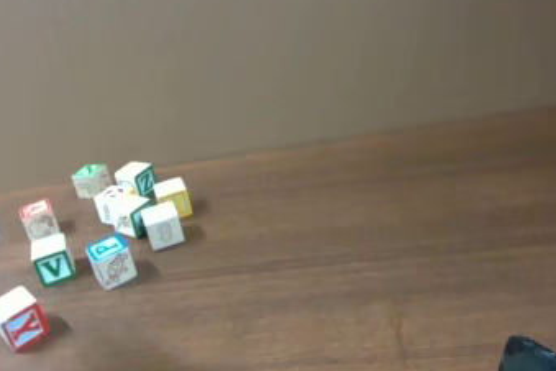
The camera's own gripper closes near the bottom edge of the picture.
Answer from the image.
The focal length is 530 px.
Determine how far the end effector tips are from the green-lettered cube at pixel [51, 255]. About 15.5 in.
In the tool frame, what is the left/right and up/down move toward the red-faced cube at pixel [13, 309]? 6.5 in left, 7.1 in down.
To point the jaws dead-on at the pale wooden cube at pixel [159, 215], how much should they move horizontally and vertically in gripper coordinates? 2.9 in left, 6.6 in down.
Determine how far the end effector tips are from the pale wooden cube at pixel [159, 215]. About 15.3 in.
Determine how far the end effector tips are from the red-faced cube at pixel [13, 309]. About 13.3 in.
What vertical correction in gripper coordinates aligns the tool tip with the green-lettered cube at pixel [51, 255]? 7.3 in down.
